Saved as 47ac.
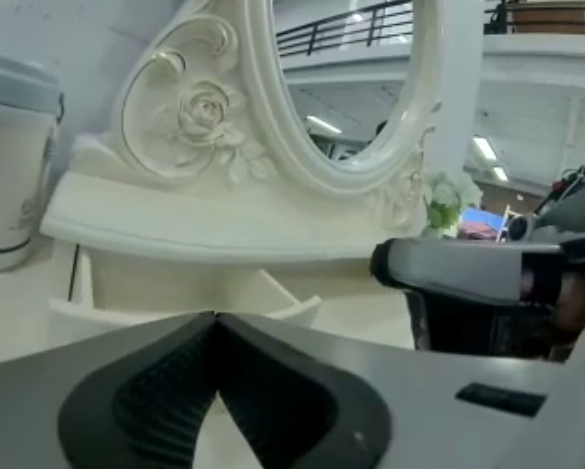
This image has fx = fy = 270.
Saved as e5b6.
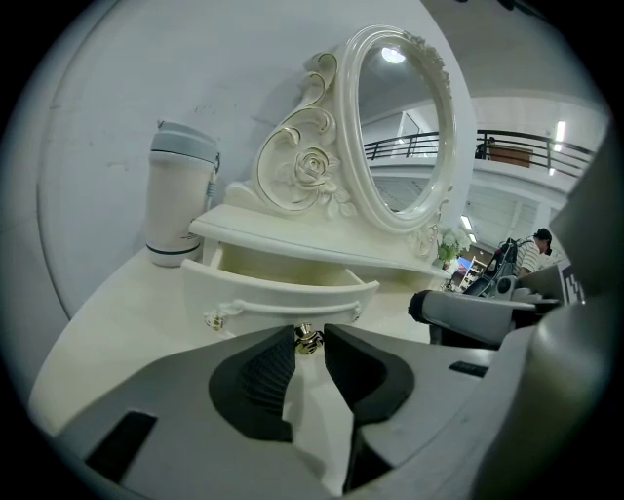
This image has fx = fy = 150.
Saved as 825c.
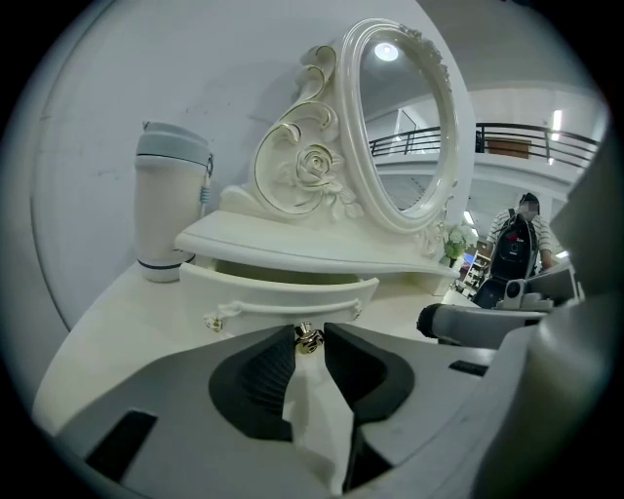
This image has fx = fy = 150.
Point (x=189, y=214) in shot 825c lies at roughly 14.4 cm from the camera.
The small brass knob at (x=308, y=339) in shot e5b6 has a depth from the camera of 9.9 cm.
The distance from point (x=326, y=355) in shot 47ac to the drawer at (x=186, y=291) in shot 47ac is 15.7 cm.
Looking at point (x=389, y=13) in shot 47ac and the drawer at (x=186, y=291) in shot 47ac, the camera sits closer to the drawer at (x=186, y=291) in shot 47ac.
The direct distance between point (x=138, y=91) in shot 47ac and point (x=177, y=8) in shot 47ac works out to 13.9 cm.
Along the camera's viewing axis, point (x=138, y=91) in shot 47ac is 21.0 cm out.
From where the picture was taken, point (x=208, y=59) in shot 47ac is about 24.6 cm away.
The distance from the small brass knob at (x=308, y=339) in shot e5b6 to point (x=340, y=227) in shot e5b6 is 25.0 cm.
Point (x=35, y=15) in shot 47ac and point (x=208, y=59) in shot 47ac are 20.4 cm apart.
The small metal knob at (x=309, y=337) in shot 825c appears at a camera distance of 9.8 cm.
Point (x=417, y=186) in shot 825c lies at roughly 310.2 cm from the camera.
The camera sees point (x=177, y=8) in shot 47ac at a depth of 23.6 cm.
